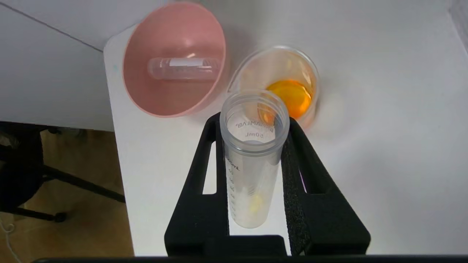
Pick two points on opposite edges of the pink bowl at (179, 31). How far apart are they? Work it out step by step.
Real size ≈ 13.9 cm
Opposite edges: (123, 62), (225, 56)
Size in pixels = √((225 - 123)² + (62 - 56)²) = 102 px
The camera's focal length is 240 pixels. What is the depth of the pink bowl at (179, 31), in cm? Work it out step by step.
Distance = focal length × real size / size in pixels = 240 × 13.9 / 102 = 32.7 cm
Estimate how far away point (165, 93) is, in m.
0.35
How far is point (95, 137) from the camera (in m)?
1.49
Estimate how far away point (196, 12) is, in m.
0.30
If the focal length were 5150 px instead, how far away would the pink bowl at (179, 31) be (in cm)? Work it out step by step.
Distance = focal length × real size / size in pixels = 5150 × 13.9 / 102 = 701.8 cm
